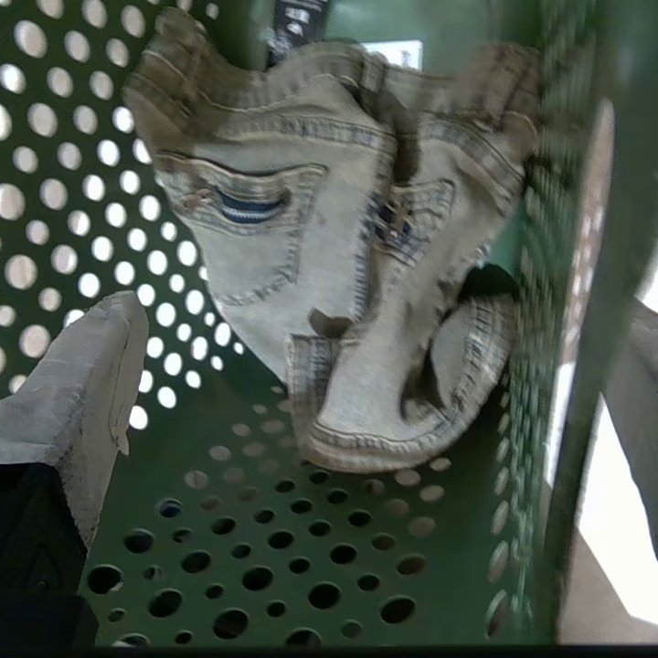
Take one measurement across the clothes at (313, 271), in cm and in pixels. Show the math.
True span ≈ 26.6 cm
Edges: (297, 441), (337, 41)
Apparent span = sqrt((337 - 297)^2 + (441 - 41)^2) = 402 px
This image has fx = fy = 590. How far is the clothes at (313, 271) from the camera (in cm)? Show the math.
Distance from the camera = focal length * true span / apparent span = 590 * 26.6 / 402 = 39.0 cm
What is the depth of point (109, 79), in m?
0.34
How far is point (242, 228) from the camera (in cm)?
39.7
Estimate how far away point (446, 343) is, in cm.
34.6
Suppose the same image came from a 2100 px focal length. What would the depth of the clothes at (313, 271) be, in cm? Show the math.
Distance from the camera = focal length * true span / apparent span = 2100 * 26.6 / 402 = 139.0 cm
